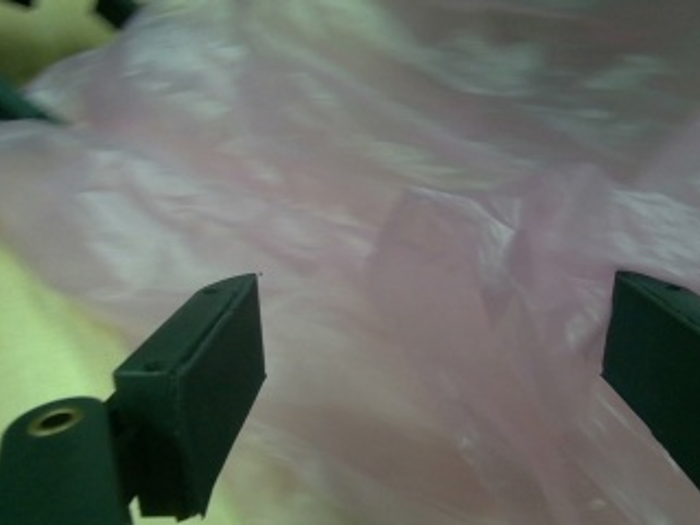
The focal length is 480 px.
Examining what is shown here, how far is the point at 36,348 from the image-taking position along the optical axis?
16.2cm

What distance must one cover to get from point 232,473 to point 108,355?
5.9 cm

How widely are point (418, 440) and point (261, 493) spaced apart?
0.045 m

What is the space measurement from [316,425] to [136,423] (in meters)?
0.080

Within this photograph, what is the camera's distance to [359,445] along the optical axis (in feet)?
0.420

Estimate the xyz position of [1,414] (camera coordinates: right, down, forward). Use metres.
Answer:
(-0.103, 0.045, 0.149)

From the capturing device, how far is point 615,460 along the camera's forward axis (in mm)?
114

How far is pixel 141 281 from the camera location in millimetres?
176

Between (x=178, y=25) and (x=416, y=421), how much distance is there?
9.02 inches

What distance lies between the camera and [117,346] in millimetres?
161

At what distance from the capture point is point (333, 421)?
0.450 feet

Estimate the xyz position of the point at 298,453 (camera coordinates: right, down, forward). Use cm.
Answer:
(-1.4, 5.4, 13.6)

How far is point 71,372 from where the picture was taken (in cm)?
15.6

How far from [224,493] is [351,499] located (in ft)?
0.113

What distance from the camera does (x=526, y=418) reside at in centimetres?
12.8

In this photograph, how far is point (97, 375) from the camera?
15.5 centimetres

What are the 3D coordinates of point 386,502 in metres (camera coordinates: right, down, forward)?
(0.010, 0.064, 0.126)
